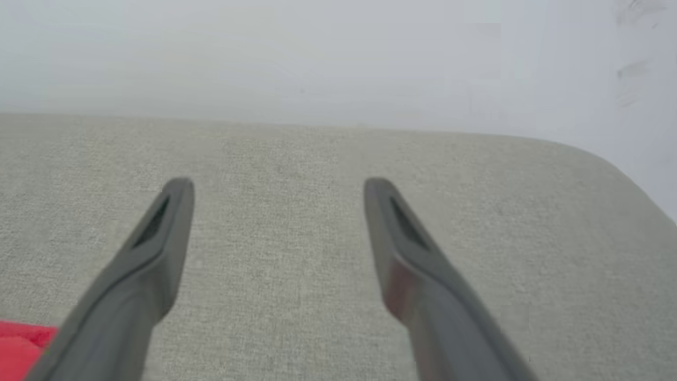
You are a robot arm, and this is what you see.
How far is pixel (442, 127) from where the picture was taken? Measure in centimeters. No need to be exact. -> 65
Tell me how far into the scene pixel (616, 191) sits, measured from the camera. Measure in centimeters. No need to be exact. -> 43
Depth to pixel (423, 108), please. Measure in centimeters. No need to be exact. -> 63
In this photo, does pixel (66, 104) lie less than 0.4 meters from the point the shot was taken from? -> No
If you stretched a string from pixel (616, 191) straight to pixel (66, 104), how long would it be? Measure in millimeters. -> 705
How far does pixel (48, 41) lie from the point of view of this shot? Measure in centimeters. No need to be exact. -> 55
